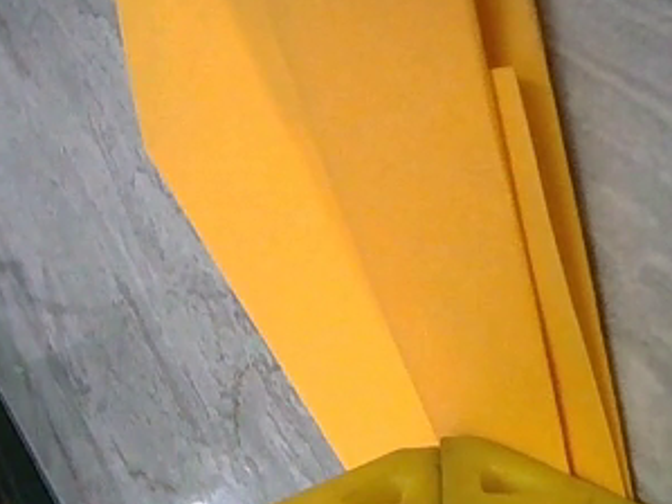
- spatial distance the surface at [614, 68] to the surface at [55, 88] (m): 0.17
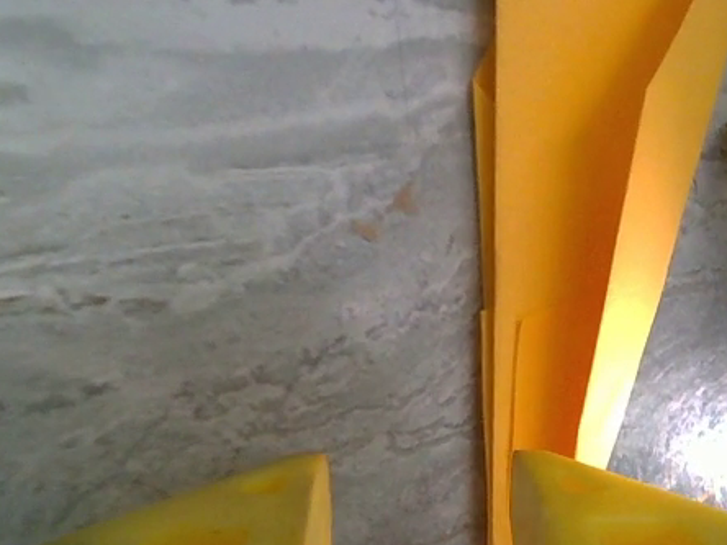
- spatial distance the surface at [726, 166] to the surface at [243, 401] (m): 0.12
